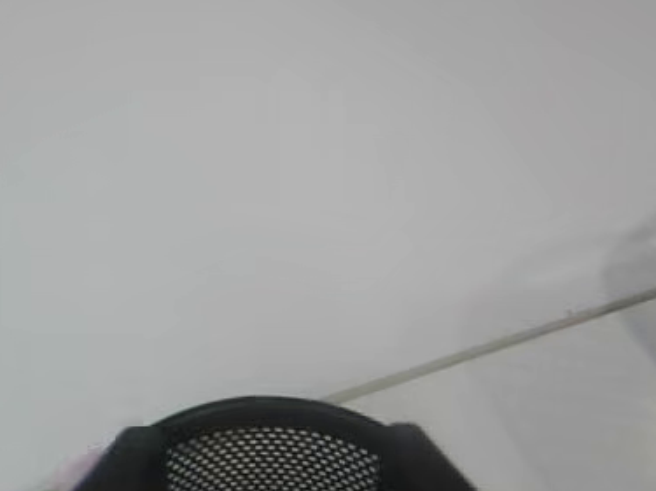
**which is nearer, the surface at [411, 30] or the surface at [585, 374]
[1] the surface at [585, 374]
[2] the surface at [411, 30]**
1

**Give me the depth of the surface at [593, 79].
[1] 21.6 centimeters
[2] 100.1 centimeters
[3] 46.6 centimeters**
3

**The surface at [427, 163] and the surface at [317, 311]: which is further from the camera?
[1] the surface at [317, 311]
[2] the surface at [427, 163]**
2

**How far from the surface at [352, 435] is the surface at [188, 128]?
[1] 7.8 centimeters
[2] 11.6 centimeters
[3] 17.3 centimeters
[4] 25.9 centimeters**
4

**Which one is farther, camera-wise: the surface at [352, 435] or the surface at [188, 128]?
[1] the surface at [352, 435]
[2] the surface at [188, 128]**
2

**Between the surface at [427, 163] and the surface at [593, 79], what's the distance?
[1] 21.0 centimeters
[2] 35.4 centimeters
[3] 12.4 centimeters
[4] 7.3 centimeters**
3

